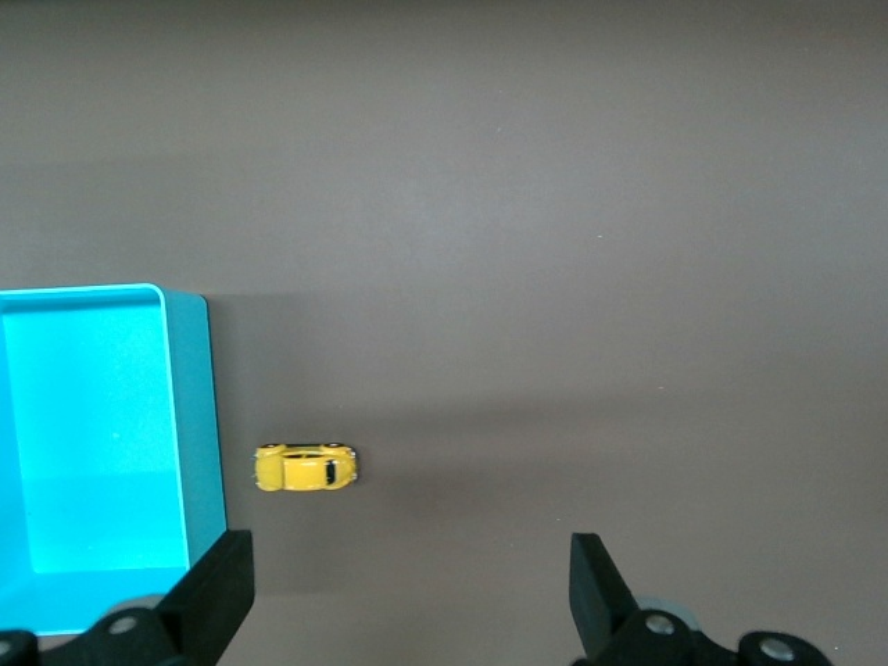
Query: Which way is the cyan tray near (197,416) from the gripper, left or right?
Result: left
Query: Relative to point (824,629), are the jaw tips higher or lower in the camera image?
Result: higher
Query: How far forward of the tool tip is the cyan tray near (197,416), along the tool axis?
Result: about 13.8 inches
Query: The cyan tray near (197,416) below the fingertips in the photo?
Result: no
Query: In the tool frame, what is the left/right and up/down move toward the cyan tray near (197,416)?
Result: 9.2 inches left, then 1.7 inches down
